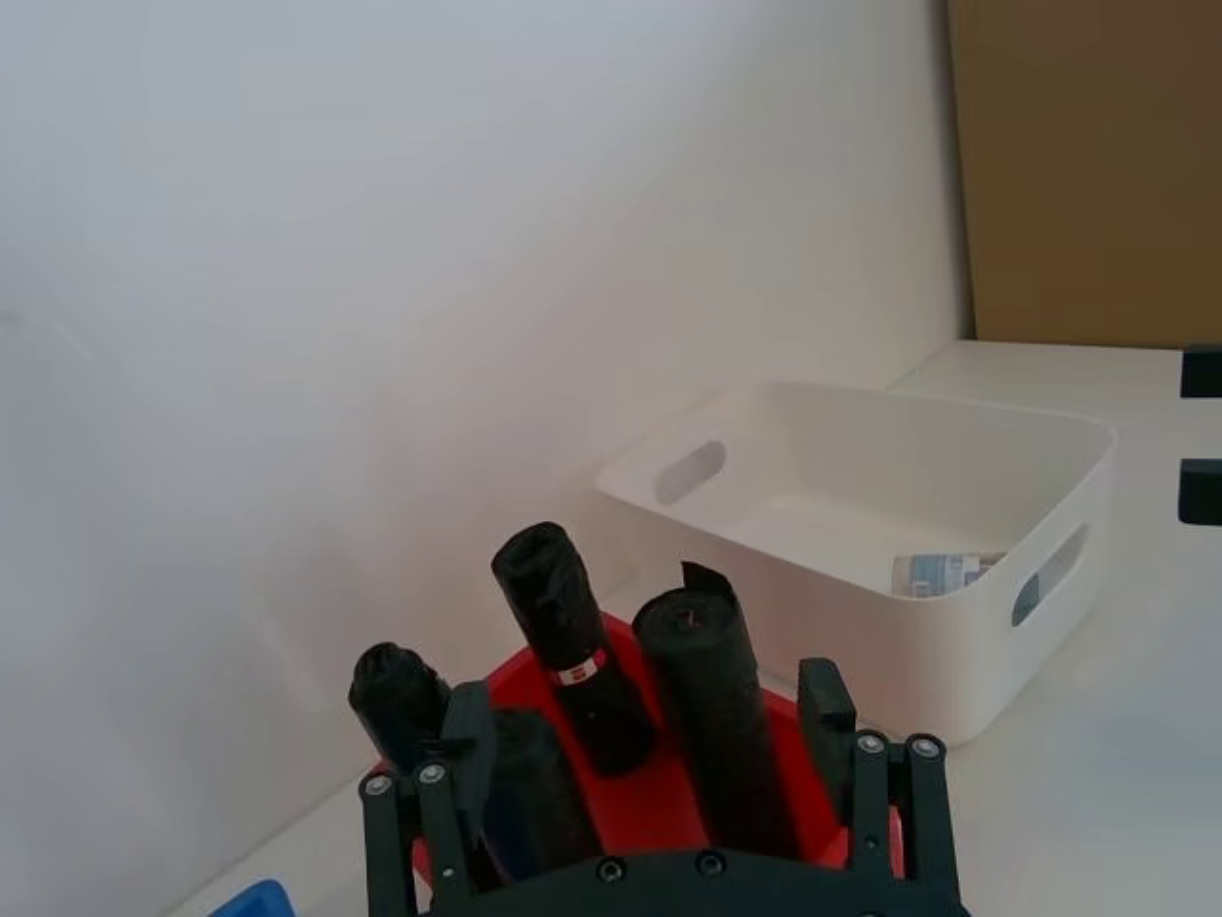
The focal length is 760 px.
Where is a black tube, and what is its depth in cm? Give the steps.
Location: (694, 639)
Opposite edges: (673, 733), (762, 703)
Size in the image = sqrt((762 - 673)^2 + (733 - 703)^2) = 94 px
Physical size ≈ 3.9 cm
Depth = focal length * physical size / size in the image = 760 * 3.9 / 94 = 31.5 cm
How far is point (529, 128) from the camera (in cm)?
53.3
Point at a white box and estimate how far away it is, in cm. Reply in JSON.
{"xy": [791, 486], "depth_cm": 65.3}
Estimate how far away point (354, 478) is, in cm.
48.9
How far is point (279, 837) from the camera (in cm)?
48.6
